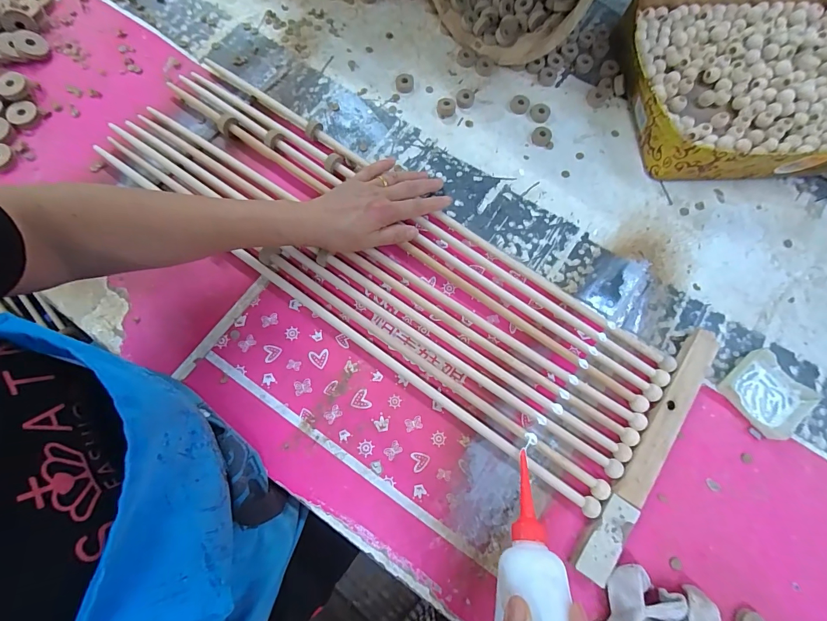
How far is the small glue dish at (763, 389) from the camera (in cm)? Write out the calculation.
Opposite edges: (735, 365), (800, 422)
Real size ~ 9.8 cm
Apparent size = sqrt((800 - 735)**2 + (422 - 365)**2) = 86 px
Focal length ~ 370 px
Depth = focal length * real size / apparent size = 370 * 9.8 / 86 = 42.2 cm
